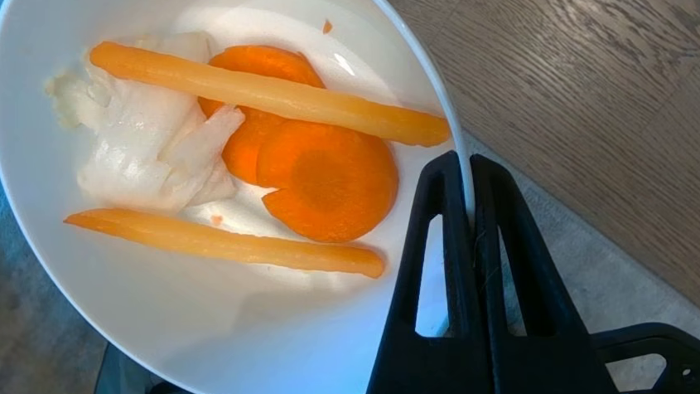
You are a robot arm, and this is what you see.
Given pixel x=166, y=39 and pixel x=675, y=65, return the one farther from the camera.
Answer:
It would be pixel x=675, y=65.
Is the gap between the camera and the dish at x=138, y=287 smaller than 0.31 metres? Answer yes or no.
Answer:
yes
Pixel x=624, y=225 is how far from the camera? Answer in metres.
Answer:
Depth: 0.704 metres.
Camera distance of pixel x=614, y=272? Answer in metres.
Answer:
About 0.719 metres from the camera.
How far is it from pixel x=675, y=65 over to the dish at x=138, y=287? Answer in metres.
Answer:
About 0.721 metres apart.
